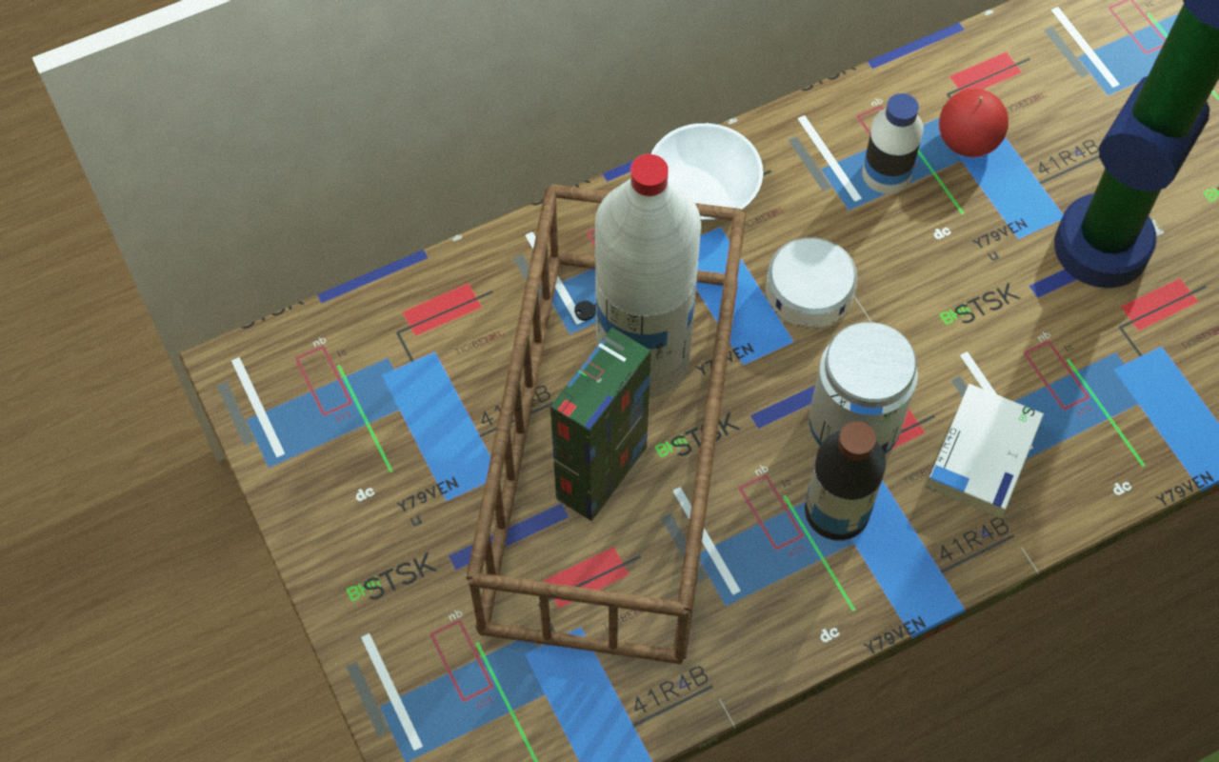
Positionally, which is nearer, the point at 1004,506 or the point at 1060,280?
the point at 1004,506

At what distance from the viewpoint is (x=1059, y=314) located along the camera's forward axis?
1.709 metres

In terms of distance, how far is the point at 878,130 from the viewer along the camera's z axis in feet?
5.604

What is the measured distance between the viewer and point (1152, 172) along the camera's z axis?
1555 millimetres

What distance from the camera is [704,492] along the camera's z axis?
148.2 centimetres

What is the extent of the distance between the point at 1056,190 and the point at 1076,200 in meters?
0.047

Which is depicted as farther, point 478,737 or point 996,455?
point 996,455

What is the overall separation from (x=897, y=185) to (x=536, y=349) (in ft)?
1.306

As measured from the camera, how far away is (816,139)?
5.920 feet

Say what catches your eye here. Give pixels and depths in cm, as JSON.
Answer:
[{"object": "bottle", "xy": [649, 269], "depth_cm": 146.2}]

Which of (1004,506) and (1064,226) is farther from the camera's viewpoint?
(1064,226)

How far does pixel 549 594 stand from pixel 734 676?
0.666 feet

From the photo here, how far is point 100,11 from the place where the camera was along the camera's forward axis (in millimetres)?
2749

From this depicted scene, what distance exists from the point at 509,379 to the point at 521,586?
0.190m

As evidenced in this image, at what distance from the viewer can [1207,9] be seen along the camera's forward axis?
1.374m

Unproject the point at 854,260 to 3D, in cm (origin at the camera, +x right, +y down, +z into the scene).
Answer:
(23.9, -11.7, 173.8)

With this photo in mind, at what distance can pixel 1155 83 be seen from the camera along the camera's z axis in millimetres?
1493

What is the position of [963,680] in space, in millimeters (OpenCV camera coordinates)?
(446, 377, 2251)
